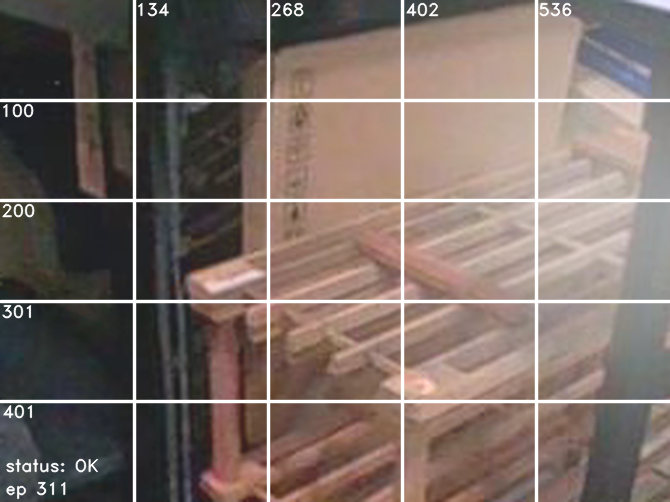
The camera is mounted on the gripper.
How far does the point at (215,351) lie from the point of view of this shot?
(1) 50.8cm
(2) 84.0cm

(2)

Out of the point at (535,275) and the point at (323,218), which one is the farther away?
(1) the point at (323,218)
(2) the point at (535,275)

(1)

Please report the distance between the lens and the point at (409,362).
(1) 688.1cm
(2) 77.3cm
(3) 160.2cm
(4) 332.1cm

(2)

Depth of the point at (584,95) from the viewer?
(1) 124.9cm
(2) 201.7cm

(1)

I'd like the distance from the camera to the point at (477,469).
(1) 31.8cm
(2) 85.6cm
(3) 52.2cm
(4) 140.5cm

(2)

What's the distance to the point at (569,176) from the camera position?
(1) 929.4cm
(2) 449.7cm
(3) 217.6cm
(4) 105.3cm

(4)

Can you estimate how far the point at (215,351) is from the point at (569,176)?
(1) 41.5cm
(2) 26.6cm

(1)

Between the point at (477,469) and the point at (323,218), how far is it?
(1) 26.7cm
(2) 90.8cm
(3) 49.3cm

(1)

